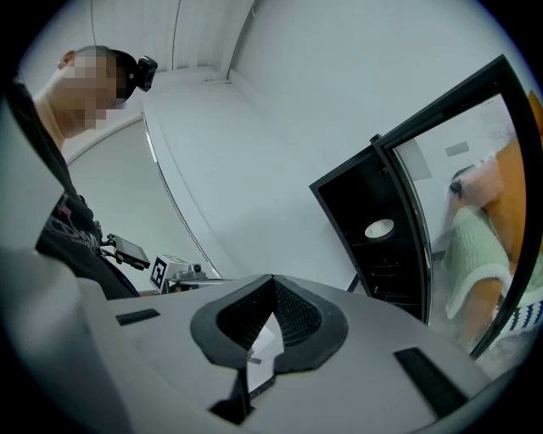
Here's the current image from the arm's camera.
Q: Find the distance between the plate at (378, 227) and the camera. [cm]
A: Around 52.1 centimeters.
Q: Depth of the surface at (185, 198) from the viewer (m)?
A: Around 0.666 meters.
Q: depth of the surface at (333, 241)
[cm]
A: Around 103.3 centimeters.
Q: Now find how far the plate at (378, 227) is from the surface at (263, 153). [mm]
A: Around 938 millimeters.
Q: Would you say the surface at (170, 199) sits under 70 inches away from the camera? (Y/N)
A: Y.
